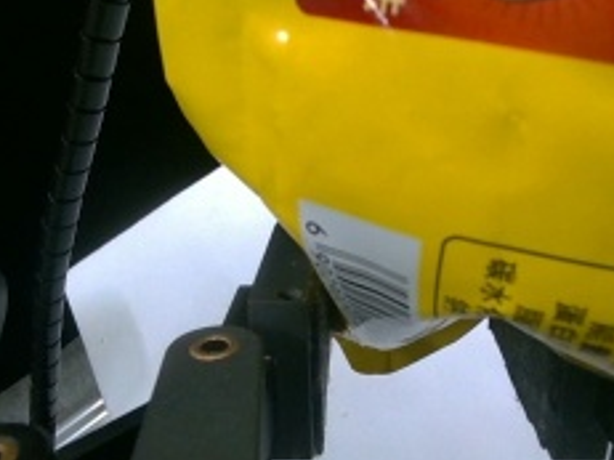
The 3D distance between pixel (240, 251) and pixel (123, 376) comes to 10 centimetres.
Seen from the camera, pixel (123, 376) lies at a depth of 35 centimetres.
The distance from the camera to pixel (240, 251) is 39 centimetres.
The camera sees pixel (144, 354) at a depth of 35 centimetres.
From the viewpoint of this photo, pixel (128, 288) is 41 centimetres away.
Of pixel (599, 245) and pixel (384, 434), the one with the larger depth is pixel (384, 434).
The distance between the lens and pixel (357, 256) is 6 centimetres.
